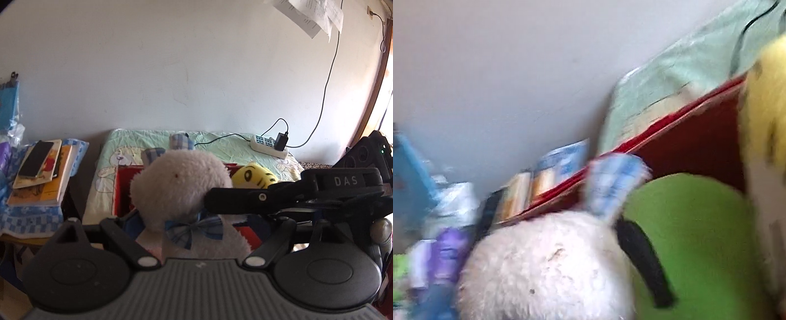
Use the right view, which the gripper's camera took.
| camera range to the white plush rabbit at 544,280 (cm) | 12 |
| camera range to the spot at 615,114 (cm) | 59 |
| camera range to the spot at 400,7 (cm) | 61 |
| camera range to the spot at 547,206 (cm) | 27 |
